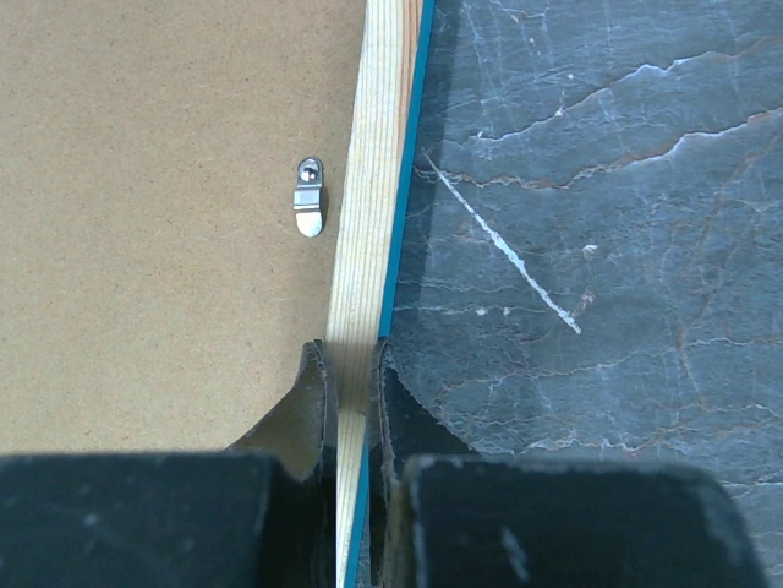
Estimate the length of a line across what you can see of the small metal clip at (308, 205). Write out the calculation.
Physical size ≈ 2.3 cm
Opposite edges: (308, 157), (308, 237)
Size in pixels = 237 − 157 = 80 px
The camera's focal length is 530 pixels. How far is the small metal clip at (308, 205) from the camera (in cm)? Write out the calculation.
Distance = focal length × physical size ÷ size in pixels = 530 × 2.3 ÷ 80 = 15.2 cm
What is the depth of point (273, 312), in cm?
16.2
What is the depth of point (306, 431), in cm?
8.4
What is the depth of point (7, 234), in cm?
17.7
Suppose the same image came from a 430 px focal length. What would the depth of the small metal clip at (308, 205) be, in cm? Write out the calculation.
Distance = focal length × physical size ÷ size in pixels = 430 × 2.3 ÷ 80 = 12.4 cm
